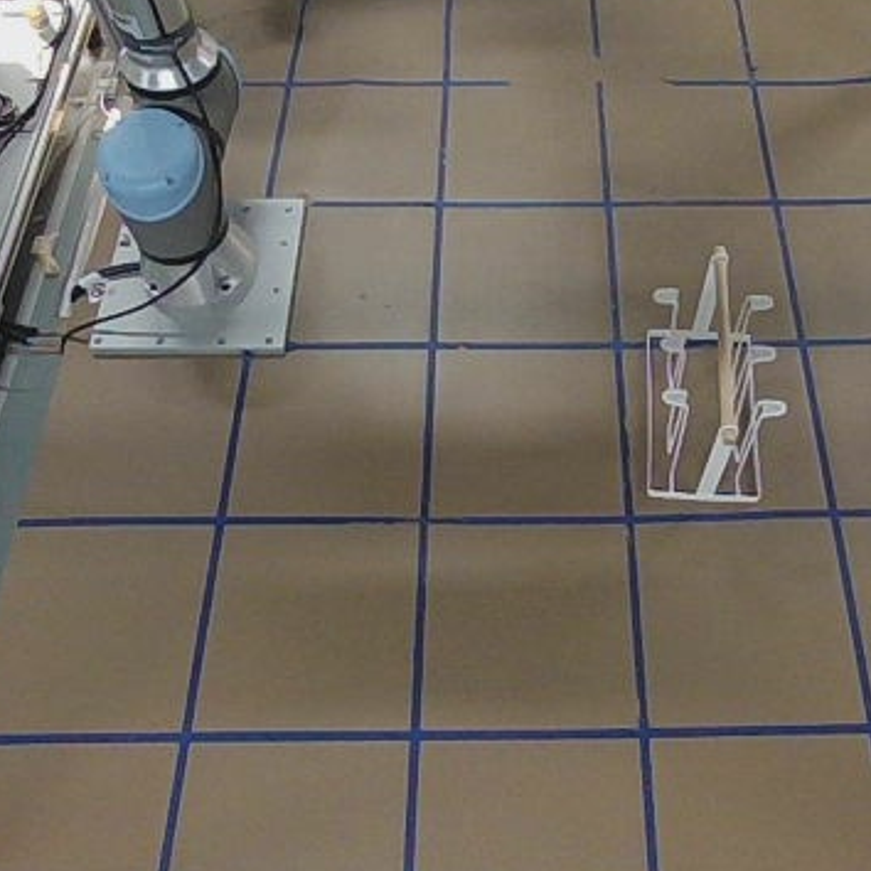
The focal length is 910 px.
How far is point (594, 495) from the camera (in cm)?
107.8
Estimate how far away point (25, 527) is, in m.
1.061
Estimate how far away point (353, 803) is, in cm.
91.3
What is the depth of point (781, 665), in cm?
97.7
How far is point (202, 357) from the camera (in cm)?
117.4
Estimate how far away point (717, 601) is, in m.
1.012
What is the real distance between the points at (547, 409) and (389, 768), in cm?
45.0
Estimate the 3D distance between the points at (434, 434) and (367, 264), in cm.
28.4
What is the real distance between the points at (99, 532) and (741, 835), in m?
0.775
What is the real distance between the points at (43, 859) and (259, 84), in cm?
108.0
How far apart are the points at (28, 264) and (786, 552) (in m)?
1.953
